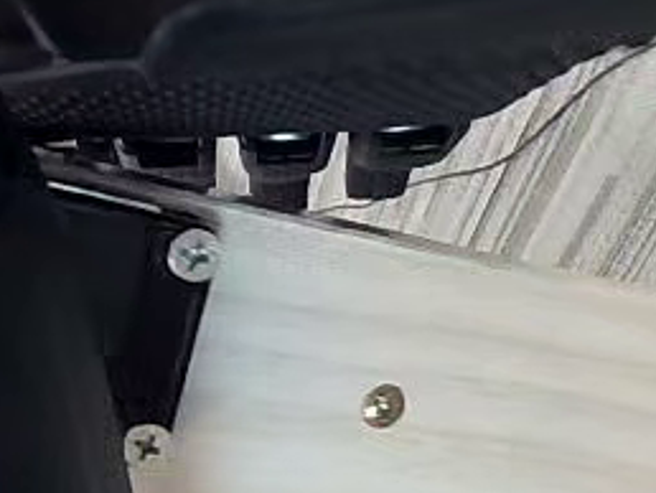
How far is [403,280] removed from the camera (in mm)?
167

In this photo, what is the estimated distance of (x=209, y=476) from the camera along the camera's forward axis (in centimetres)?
15.5

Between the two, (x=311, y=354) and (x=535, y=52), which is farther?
(x=311, y=354)

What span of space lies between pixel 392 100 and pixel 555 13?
0.057 feet

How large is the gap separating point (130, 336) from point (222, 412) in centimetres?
3.6

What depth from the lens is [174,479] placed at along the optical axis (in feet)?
0.48

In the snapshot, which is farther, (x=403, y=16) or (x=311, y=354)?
(x=311, y=354)

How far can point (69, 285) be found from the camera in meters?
0.06

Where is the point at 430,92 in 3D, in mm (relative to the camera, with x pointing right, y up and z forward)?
(9, 13, 72)

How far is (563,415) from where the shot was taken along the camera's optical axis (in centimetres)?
19.2

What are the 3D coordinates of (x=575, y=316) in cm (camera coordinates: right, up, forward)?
(5.6, -1.7, 18.6)

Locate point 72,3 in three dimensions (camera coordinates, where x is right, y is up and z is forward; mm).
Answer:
(-18, 17, 53)

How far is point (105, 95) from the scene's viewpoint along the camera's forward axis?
0.210 ft

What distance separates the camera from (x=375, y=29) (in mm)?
57

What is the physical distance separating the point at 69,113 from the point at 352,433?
0.12 metres

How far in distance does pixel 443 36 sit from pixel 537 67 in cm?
1.3

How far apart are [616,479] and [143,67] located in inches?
7.10

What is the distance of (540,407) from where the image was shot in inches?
7.43

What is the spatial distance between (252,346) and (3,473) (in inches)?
3.64

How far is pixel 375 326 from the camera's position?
0.17m
